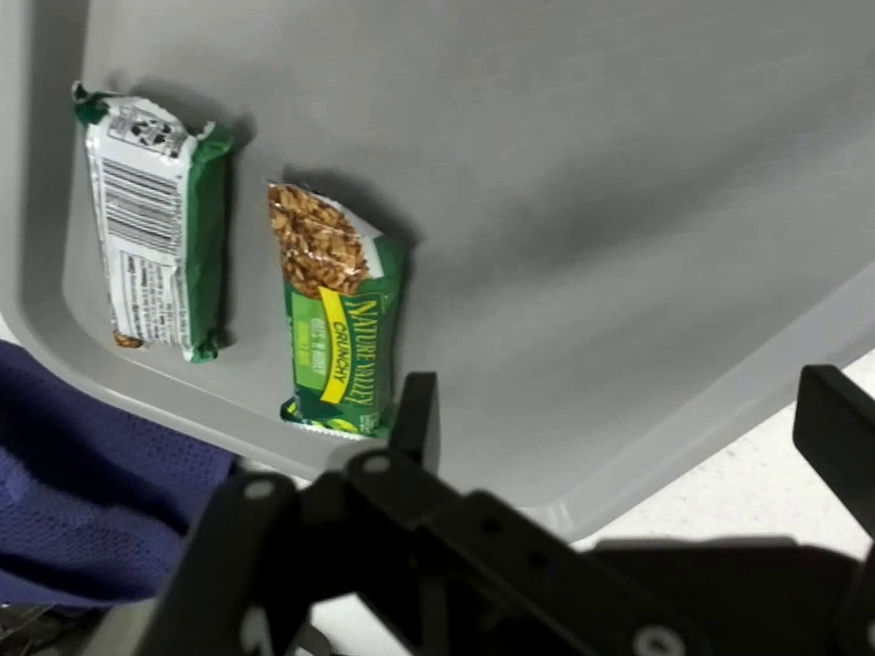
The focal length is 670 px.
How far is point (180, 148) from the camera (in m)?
0.215
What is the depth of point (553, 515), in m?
0.365
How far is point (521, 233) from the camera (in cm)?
24.5
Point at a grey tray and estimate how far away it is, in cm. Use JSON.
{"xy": [694, 183], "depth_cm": 22.2}
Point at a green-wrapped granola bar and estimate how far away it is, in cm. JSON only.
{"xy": [343, 262], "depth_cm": 23.7}
